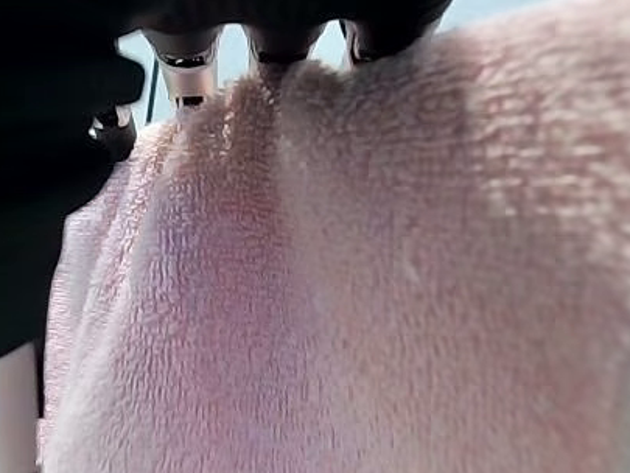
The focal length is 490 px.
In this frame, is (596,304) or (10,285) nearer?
(10,285)

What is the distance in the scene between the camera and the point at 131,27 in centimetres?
6.8

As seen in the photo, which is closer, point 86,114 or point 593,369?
point 86,114

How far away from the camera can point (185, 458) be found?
106mm

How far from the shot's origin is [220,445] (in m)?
0.104

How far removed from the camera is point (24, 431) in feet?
0.250

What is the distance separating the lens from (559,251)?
0.097 m

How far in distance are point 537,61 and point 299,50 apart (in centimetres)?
5.0

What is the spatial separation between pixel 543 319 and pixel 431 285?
2.0 centimetres

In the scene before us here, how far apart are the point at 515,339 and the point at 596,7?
2.40 inches

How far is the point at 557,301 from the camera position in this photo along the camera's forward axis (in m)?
0.094

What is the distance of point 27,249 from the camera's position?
58 mm

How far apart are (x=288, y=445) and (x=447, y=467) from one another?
0.031m

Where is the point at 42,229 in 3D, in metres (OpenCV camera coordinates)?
(-0.034, -0.001, 0.058)

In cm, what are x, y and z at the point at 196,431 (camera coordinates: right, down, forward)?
(-2.7, 4.4, 10.5)

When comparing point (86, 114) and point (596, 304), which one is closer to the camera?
point (86, 114)

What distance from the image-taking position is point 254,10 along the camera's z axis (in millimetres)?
111

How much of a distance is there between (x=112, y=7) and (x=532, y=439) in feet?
0.309

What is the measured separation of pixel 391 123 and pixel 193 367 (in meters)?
0.070

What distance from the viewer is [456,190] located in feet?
0.350

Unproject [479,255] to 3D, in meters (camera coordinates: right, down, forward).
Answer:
(0.032, 0.004, 0.103)
